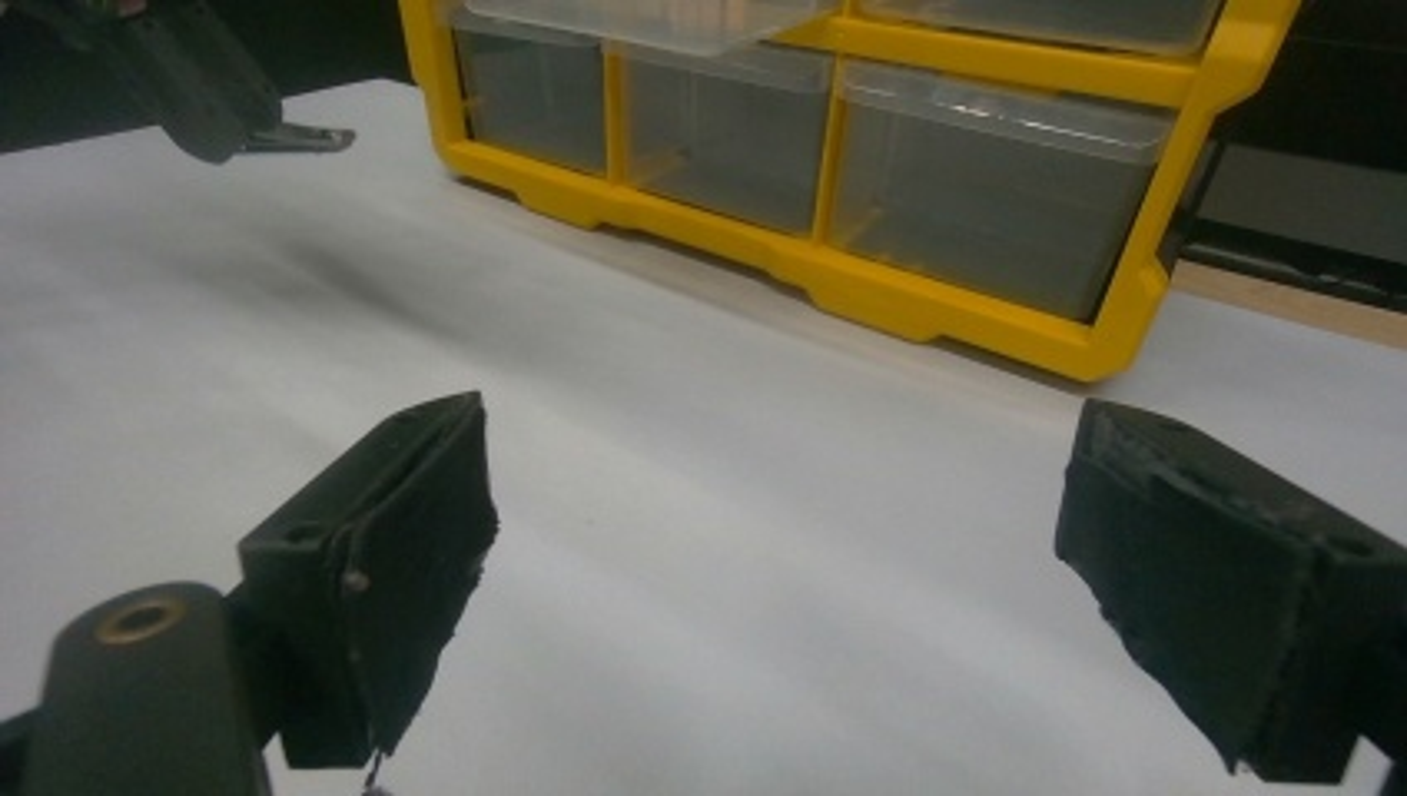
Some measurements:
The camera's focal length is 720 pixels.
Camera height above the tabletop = 16.6 cm
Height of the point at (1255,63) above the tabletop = 12.4 cm
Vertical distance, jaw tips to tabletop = 9.3 cm
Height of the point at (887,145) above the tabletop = 7.5 cm
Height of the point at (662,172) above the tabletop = 3.7 cm
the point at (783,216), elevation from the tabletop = 3.3 cm
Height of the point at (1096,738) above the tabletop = 0.0 cm
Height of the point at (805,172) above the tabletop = 5.6 cm
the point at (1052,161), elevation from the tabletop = 8.3 cm
